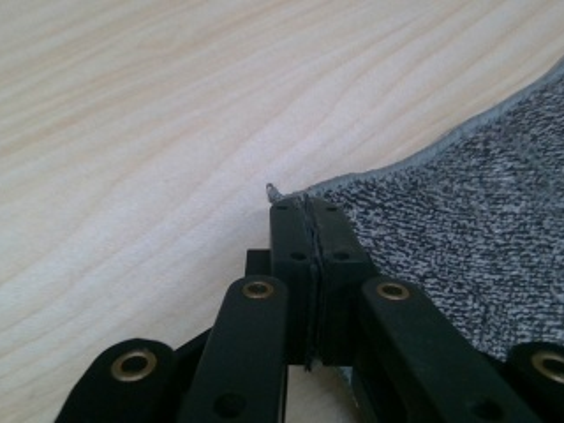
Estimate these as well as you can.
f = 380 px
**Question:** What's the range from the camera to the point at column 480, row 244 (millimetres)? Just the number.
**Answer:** 123

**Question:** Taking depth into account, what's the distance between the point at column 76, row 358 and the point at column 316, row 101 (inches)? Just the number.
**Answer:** 5.0

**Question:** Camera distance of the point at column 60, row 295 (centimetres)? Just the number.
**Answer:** 12.3

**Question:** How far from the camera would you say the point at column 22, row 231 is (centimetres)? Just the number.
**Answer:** 13.1

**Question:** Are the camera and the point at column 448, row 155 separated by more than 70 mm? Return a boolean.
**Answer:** True

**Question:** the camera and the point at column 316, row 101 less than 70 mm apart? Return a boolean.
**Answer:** False

